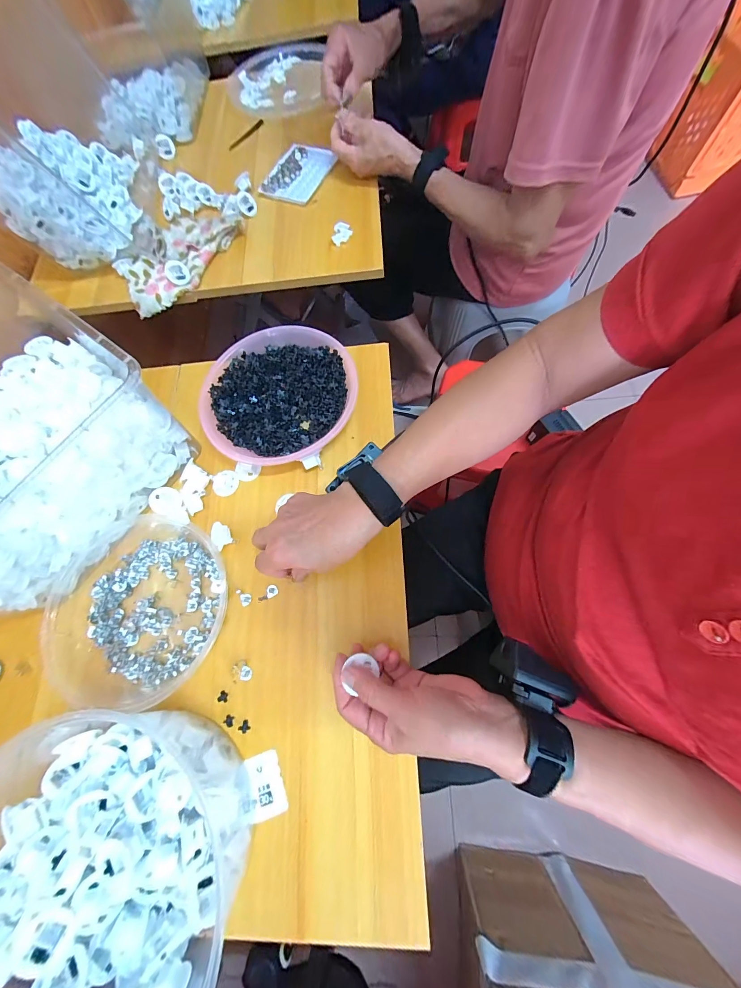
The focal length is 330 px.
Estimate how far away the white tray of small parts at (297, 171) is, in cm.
58.2
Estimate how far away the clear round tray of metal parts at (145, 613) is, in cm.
36.0
